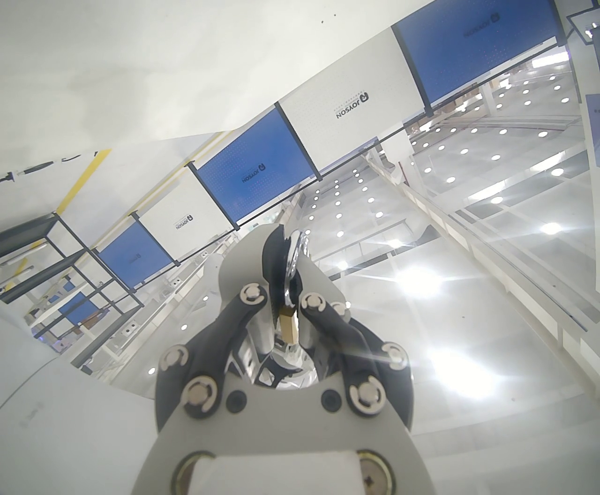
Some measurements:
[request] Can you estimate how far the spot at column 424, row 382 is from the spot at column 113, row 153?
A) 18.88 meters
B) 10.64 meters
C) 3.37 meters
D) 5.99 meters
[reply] D
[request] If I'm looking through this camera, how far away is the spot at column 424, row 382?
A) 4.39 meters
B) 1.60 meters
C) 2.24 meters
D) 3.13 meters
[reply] A
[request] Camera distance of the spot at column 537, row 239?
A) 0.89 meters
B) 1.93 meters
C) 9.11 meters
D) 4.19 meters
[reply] D
